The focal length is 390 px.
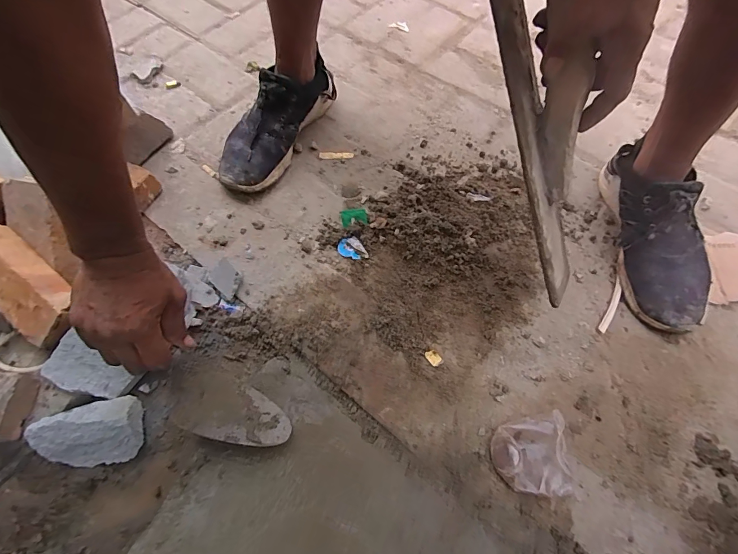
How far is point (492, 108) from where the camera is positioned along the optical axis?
730 mm

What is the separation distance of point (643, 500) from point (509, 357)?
207mm

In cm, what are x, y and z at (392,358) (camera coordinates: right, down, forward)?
(3.2, 10.8, 52.3)

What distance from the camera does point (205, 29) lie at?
2.813 ft

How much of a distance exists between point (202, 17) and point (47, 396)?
32.90 inches

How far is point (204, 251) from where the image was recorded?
59.8 centimetres

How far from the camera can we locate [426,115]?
0.725 metres

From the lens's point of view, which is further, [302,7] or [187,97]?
[187,97]

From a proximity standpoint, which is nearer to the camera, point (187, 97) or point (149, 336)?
point (149, 336)

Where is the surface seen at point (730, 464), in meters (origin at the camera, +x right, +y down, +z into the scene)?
(0.421, 0.219, 0.456)

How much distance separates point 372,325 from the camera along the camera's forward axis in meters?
0.544

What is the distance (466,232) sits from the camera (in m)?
0.598

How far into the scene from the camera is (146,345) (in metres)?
0.393

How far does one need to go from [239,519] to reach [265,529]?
28 millimetres

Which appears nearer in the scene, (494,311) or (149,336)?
(149,336)

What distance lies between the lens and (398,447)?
0.474 m

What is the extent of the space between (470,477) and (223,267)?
0.431 m

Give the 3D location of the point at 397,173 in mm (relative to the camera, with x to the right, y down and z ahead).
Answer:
(49, -177, 670)

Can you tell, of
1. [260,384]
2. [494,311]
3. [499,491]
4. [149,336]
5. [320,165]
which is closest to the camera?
[149,336]

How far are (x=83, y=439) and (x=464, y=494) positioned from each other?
440 mm

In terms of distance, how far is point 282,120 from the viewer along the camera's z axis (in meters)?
0.640

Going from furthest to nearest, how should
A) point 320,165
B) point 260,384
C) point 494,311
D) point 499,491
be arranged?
point 320,165 → point 494,311 → point 260,384 → point 499,491

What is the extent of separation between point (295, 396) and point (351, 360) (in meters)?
0.086
